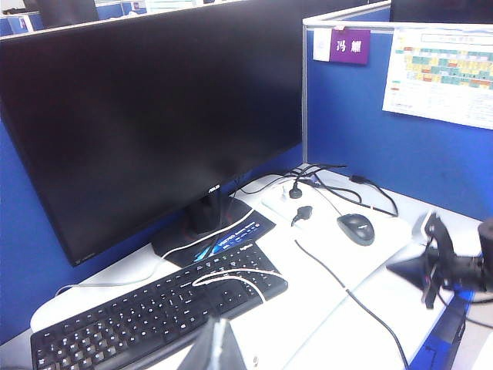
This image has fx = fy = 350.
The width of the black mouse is 3.5 inches.
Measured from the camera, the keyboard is 23.8 inches away.
